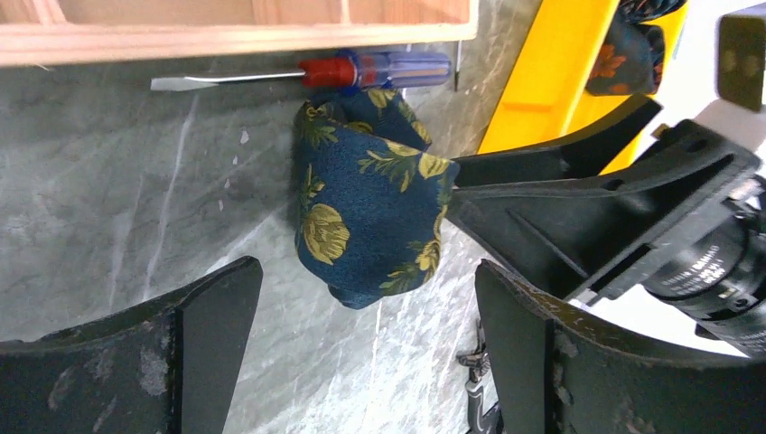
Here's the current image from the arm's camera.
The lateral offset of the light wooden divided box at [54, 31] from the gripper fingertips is 5.5 centimetres left.
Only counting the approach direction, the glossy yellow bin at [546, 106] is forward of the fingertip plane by 15.7 centimetres.
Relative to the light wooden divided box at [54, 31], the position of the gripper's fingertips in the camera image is lower.
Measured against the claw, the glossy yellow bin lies right.
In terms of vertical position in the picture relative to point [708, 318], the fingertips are further up.
